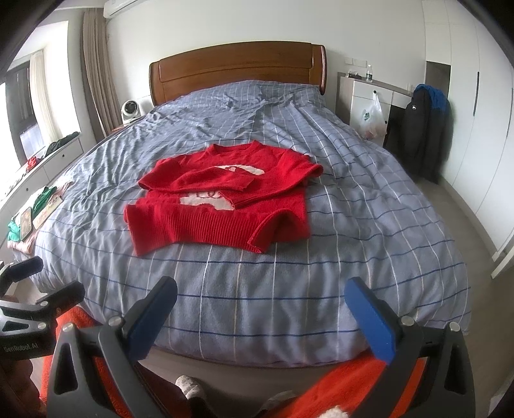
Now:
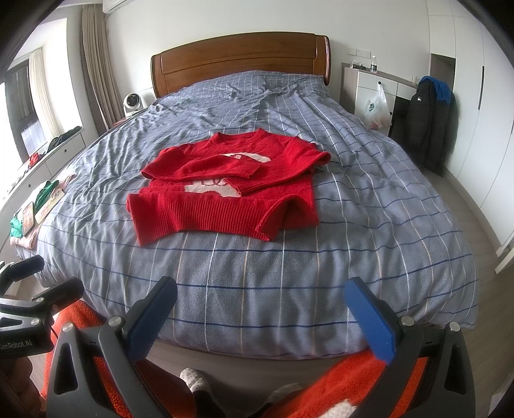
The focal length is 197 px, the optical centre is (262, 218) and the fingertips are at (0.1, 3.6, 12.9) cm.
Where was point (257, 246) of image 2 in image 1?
[250, 258]
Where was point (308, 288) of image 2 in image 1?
[299, 299]
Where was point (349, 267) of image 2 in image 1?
[339, 278]
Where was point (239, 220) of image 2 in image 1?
[233, 233]
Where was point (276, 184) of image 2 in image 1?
[269, 197]
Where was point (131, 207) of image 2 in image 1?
[128, 217]
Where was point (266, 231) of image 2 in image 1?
[258, 244]
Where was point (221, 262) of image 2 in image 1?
[215, 273]
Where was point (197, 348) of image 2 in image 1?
[191, 356]
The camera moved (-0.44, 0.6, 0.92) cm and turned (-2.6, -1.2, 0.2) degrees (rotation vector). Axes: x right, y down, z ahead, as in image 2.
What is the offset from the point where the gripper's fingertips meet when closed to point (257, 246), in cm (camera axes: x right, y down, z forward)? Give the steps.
Match in image 1: (250, 258)
Lens distortion: small
Without the rotation = (250, 258) rotated by (2.6, 1.2, -0.2) degrees = (254, 249)
Parallax in x = 254 - 257 = -3 px, too small to triangulate
Depth ≈ 25.0 cm
Right of the camera = (x - centre x) × depth / focal length = (257 - 262) × 25.0 / 197 = -0.6 cm
Down from the camera = (y - centre y) × depth / focal length = (246 - 218) × 25.0 / 197 = 3.6 cm
From the fingertips = (right, down, depth) - fingertips = (-0.6, 3.6, 25.0) - (0.1, 3.6, 12.9) = (-0.7, 0.0, 12.1) cm
Between the fingers? no
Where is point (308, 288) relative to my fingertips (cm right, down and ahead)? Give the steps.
Match in image 1: (299, 299)
Lens distortion: small
Without the rotation = (299, 299) rotated by (2.6, 1.2, -0.2) degrees = (303, 289)
Parallax in x = 303 - 308 = -5 px, too small to triangulate
Depth ≈ 22.0 cm
Right of the camera ≈ 5.5 cm
Down from the camera ≈ 8.3 cm
From the fingertips = (right, down, depth) - fingertips = (5.5, 8.3, 22.0) - (0.1, 3.6, 12.9) = (5.4, 4.7, 9.1) cm
Between the fingers? no
